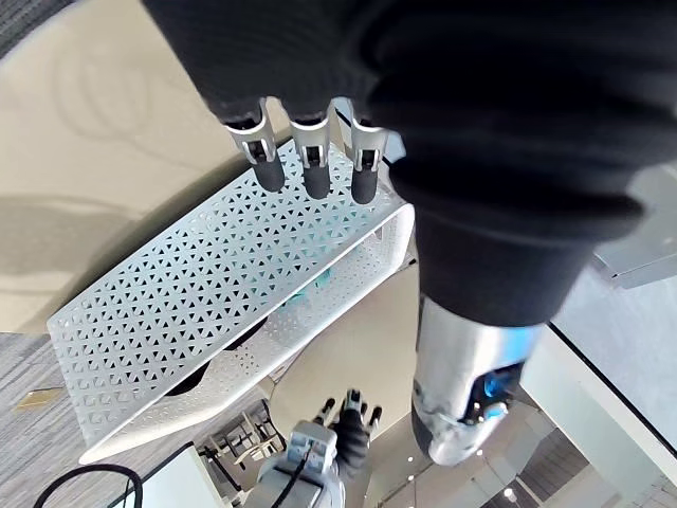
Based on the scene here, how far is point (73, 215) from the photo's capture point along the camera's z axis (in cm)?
23.0

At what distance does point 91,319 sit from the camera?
0.908ft

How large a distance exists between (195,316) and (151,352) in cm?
4.3

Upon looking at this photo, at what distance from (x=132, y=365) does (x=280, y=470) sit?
23.3 centimetres

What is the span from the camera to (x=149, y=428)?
0.35 metres

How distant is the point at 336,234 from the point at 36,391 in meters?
1.33

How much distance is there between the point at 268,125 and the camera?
0.13 metres

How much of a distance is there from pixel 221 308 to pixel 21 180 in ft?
0.49

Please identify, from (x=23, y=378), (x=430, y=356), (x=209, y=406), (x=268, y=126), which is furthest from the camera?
(x=23, y=378)

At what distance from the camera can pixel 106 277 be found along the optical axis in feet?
0.93

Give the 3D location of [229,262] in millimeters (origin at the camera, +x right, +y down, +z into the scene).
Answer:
(-105, -1, 280)

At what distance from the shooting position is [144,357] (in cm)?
26.1

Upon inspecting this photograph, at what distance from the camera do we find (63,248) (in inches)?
9.64

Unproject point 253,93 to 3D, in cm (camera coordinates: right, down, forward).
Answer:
(-2.0, -3.6, 6.7)

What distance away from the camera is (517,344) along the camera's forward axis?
74mm

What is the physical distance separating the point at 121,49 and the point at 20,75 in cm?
5.0

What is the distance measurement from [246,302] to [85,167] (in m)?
0.14

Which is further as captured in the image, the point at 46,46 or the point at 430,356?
the point at 46,46

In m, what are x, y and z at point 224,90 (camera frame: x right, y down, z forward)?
(-0.026, -0.037, 0.068)

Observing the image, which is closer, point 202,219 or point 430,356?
point 430,356

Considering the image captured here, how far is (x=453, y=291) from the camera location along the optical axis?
0.07 metres

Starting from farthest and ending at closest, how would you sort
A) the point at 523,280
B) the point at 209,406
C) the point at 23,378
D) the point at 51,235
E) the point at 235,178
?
the point at 23,378
the point at 209,406
the point at 235,178
the point at 51,235
the point at 523,280
